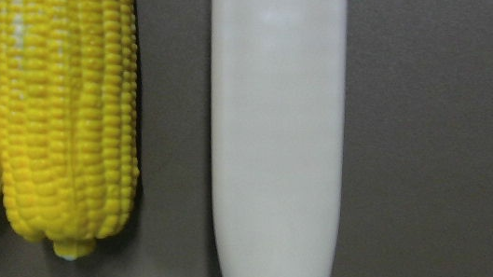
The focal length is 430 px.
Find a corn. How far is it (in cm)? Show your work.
Position in the image: (65, 20)
Edges: (0, 104), (134, 102)
Apparent span = √((134 − 0)² + (104 − 102)²) = 134 px
Physical span ≈ 4.9 cm
Depth = focal length × physical span ÷ apparent span = 430 × 4.9 ÷ 134 = 15.7 cm
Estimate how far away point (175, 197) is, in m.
0.202
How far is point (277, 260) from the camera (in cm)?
11.1
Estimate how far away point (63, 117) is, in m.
0.156
